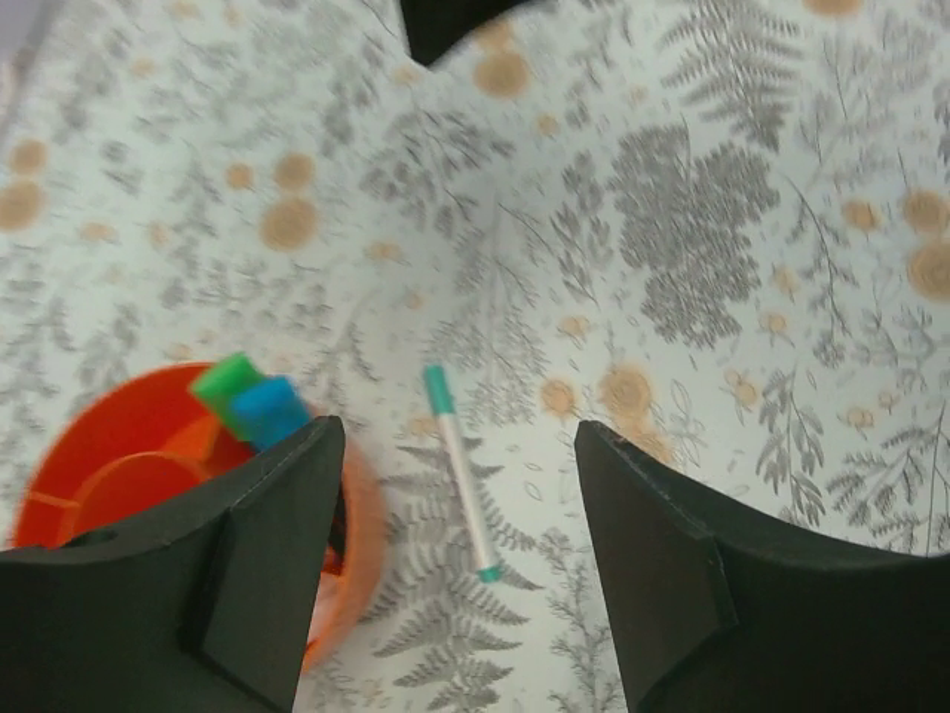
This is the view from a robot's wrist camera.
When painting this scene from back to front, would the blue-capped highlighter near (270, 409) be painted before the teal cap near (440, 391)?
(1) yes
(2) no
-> (2) no
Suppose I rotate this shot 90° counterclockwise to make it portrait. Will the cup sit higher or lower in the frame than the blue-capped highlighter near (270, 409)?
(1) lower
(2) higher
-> (1) lower
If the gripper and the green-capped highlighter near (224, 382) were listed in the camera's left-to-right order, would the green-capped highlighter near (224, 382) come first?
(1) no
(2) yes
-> (2) yes
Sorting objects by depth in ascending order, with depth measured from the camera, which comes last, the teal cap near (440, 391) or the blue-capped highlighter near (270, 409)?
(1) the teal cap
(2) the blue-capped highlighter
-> (1) the teal cap
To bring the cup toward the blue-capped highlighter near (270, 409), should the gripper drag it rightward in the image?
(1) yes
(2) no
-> (1) yes
